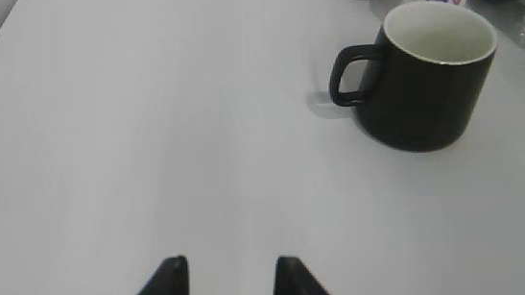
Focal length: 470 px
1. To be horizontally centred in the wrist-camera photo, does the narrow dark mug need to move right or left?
left
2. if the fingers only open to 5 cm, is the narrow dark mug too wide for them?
yes
